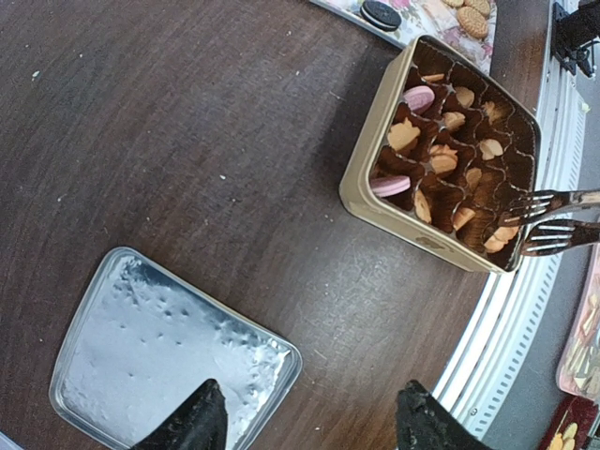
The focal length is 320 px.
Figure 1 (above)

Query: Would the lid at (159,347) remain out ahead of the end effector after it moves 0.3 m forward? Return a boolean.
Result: false
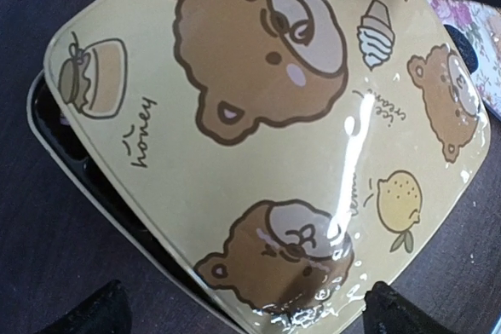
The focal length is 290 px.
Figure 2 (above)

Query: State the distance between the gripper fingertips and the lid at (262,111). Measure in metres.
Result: 0.070 m
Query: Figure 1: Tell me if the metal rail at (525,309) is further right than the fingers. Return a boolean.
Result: true
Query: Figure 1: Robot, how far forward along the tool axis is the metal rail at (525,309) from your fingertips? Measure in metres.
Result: 0.198 m
